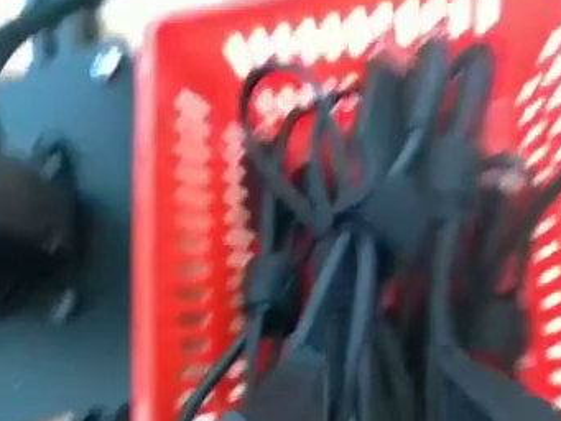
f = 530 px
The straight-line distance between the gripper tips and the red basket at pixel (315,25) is 4 inches.
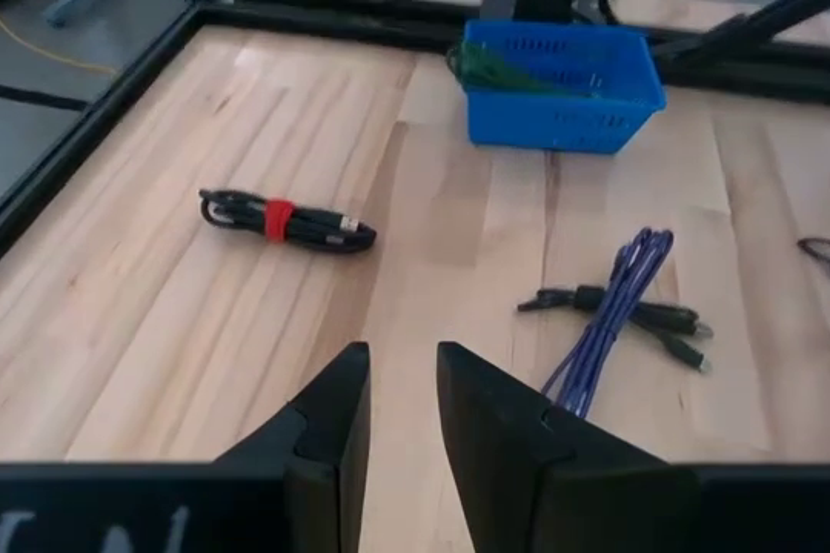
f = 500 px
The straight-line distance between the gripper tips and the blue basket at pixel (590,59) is 18 inches.
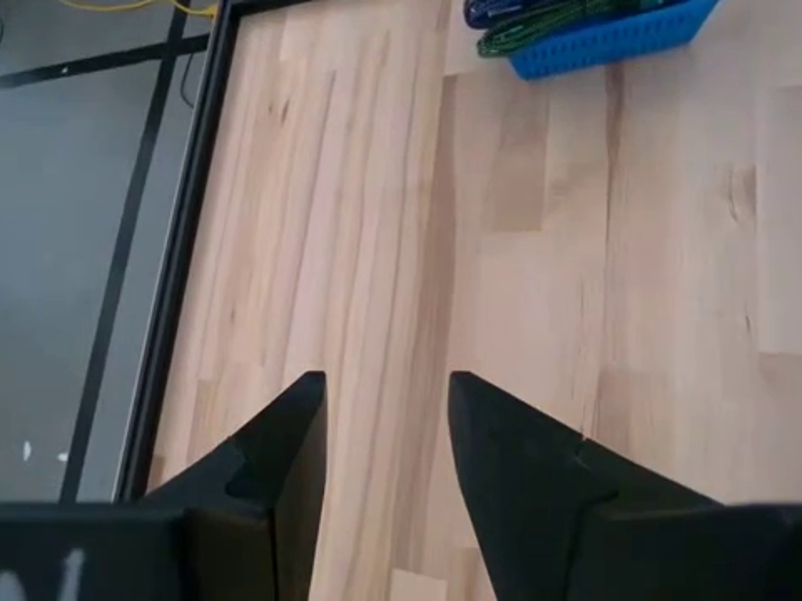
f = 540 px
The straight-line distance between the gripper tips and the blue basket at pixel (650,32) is 16 inches.
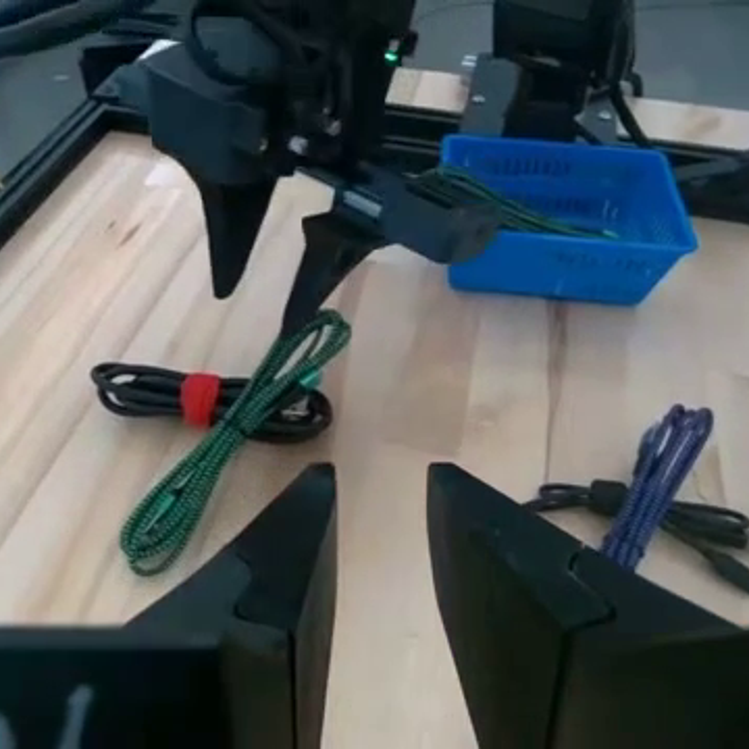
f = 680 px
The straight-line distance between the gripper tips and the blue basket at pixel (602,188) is 18 inches.
